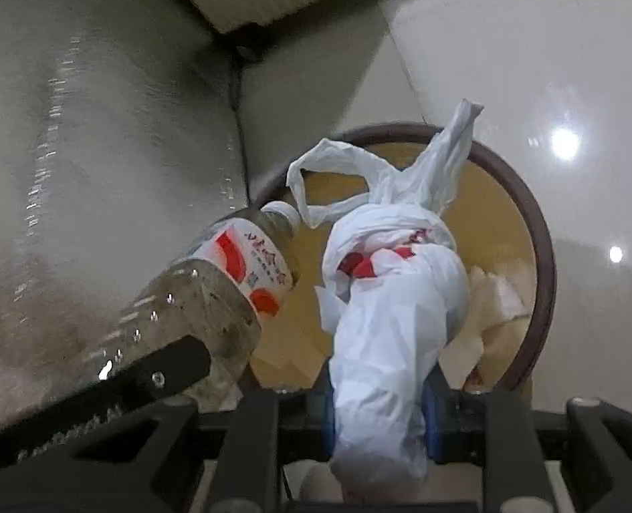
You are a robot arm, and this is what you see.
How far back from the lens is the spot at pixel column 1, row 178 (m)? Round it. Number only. 0.33
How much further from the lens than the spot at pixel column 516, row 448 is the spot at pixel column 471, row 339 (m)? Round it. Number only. 0.44
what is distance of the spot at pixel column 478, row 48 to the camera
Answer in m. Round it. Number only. 0.68
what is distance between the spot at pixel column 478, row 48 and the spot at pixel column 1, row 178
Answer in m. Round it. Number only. 0.66
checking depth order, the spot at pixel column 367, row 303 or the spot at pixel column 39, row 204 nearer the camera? spot at pixel column 367, row 303
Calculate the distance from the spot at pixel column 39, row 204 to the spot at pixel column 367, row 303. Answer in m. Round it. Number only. 0.35
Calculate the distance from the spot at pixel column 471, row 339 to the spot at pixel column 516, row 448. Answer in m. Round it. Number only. 0.47
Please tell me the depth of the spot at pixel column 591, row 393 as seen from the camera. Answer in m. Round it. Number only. 0.46
